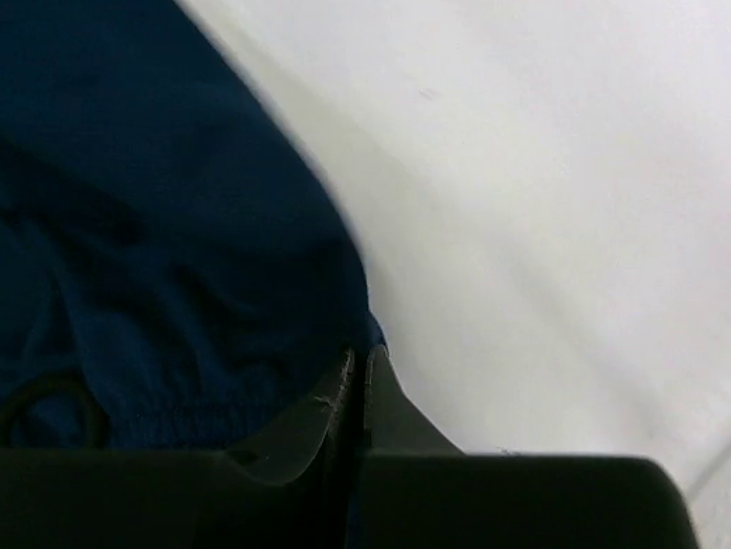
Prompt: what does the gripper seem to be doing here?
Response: it seems to be handling a piece of dark blue clothing, maybe to grab or fold it.

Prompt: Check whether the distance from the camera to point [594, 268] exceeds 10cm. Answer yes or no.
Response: yes

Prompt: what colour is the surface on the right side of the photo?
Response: it's white, or a slightly off-white.

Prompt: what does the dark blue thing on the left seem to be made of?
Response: soft fabric

